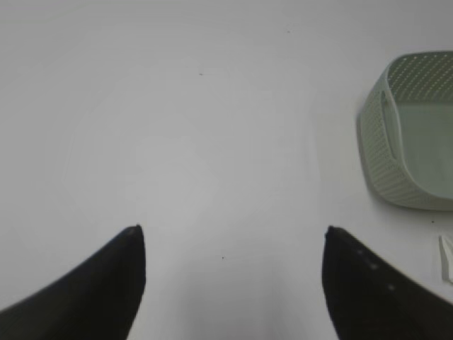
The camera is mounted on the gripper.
Prompt: Compute the distance along the gripper's forward axis from the finger tips to the basket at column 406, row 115.
(A) 13.3 inches (B) 8.4 inches
Response: A

Prompt: side-to-side offset of the basket from fingertips
(A) right by 8.8 inches (B) left by 8.8 inches
Response: A

